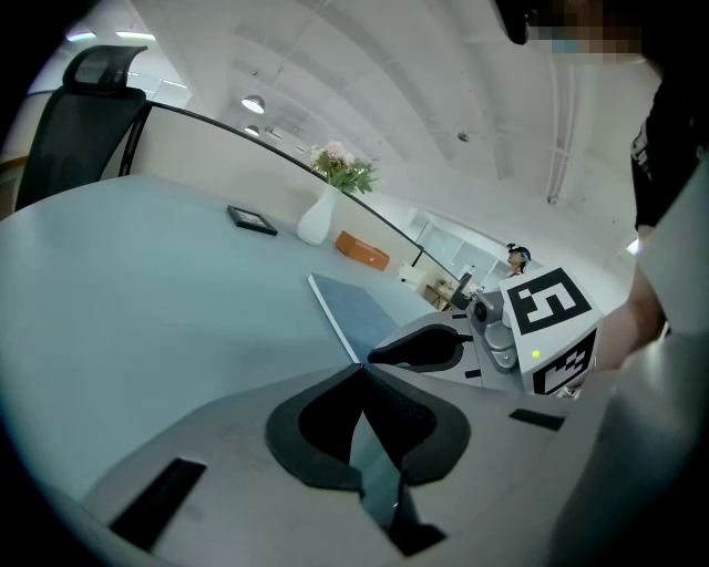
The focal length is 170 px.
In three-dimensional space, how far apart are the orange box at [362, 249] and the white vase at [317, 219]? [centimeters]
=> Around 25.1 centimeters.
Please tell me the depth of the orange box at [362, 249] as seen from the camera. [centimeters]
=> Around 70.0 centimeters.
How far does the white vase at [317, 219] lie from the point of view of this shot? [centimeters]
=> Around 50.9 centimeters.
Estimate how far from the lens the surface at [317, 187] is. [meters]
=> Around 0.654 meters.
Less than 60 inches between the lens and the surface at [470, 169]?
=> No.
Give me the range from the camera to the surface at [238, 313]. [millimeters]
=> Around 148 millimeters.
